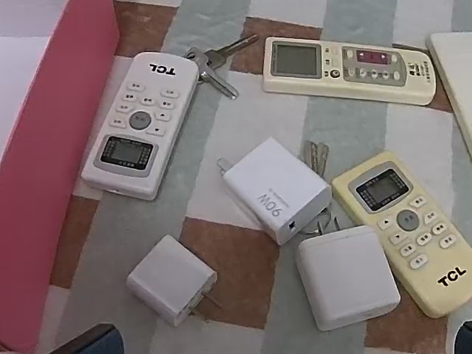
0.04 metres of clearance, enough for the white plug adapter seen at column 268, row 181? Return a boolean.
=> False
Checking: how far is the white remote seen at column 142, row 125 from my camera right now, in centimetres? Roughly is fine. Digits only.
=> 37
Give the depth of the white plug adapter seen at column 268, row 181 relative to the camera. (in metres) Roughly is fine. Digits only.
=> 0.35
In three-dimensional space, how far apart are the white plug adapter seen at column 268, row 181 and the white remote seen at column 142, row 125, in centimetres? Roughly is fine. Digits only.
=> 10
